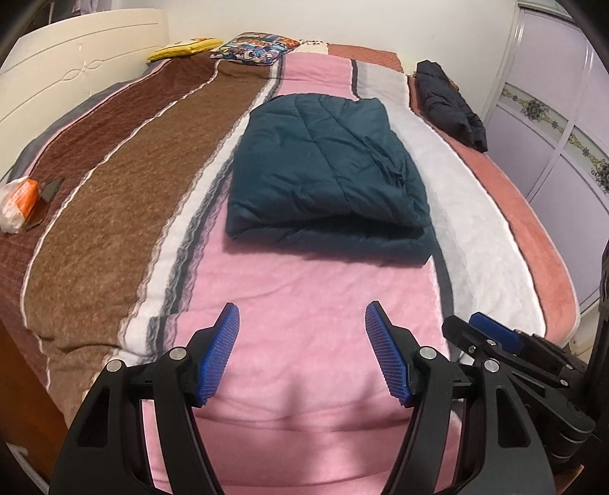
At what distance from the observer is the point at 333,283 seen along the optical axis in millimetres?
284

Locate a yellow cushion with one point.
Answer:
(183,48)

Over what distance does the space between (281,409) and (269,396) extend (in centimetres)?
1.8

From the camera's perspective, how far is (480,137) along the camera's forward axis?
0.769 meters

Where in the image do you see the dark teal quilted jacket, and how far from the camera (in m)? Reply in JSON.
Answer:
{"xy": [327, 168], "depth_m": 0.235}

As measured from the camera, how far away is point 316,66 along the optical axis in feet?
3.027

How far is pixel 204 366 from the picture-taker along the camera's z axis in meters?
0.068

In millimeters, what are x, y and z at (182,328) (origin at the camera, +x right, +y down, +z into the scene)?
(-126, 82, 219)

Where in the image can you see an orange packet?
[19,202]

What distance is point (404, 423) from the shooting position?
0.182 meters

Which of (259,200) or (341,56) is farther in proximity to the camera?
(341,56)

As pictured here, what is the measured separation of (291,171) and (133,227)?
0.243 metres

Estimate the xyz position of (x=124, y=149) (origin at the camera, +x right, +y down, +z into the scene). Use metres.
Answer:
(-0.405, -0.233, 0.393)

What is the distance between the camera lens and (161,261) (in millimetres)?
259

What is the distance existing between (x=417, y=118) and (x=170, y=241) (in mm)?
1095

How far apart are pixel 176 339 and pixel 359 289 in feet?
0.725

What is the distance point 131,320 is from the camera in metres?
0.208

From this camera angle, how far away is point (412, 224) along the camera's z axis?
261 mm

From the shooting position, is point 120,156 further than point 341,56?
No

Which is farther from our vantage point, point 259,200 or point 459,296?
point 459,296

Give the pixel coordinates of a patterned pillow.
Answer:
(255, 48)

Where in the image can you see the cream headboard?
(65, 72)

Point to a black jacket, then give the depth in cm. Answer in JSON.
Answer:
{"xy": [449, 99], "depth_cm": 82.9}
